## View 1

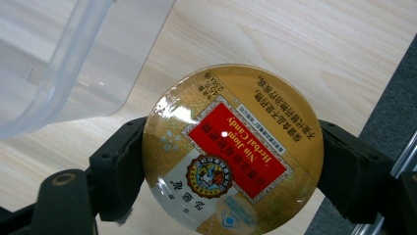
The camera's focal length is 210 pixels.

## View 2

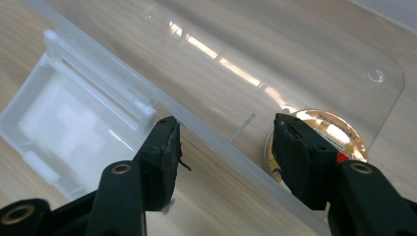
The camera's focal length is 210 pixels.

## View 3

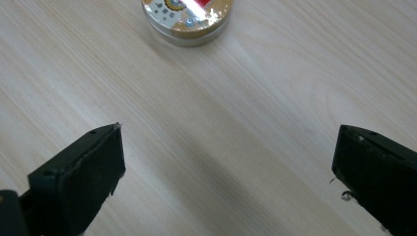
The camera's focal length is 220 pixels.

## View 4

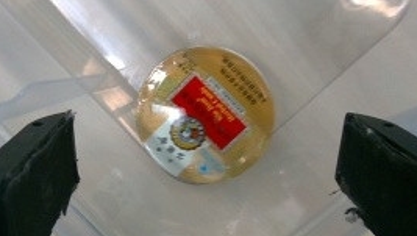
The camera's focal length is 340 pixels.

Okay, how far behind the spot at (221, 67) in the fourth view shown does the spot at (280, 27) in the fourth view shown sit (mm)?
It's 26 mm deeper.

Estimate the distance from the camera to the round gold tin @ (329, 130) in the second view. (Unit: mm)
It's about 144 mm away.

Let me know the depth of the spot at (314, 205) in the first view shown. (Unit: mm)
Estimated at 201 mm.

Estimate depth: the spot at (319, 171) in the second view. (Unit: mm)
It's about 71 mm away.

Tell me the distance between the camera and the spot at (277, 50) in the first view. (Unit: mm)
Roughly 192 mm.

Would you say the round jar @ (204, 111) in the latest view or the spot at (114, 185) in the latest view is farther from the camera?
It's the spot at (114, 185) in the latest view.

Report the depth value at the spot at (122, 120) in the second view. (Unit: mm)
It's 93 mm away.

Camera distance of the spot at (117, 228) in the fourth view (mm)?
It's about 209 mm away.

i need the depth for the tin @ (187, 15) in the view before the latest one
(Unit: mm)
About 156 mm.

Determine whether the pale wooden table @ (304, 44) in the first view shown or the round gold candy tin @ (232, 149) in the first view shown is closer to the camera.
The round gold candy tin is the nearer one.

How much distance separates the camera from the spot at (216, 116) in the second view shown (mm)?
The spot at (216, 116) in the second view shown sits about 181 mm away.

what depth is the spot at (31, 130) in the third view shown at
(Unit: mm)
Its depth is about 161 mm.

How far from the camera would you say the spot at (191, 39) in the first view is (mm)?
Estimated at 194 mm.

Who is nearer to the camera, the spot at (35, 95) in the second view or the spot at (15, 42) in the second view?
Closer: the spot at (35, 95) in the second view

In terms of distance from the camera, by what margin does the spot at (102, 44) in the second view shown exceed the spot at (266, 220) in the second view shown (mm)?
The gap is 41 mm.

